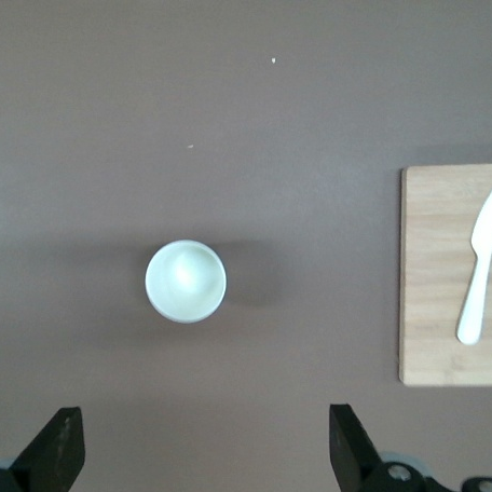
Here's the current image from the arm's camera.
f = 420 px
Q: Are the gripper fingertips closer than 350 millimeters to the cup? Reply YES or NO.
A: YES
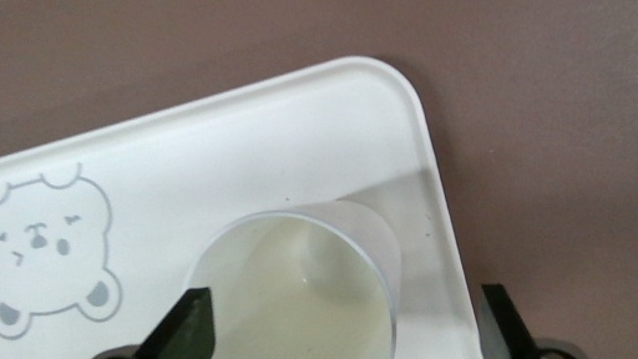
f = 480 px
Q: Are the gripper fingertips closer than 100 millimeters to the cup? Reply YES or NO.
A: YES
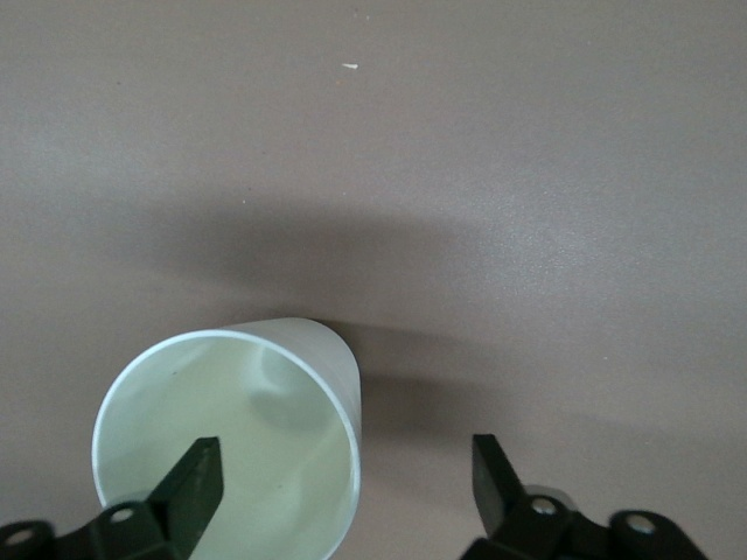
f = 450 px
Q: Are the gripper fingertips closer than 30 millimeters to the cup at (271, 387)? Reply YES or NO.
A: NO
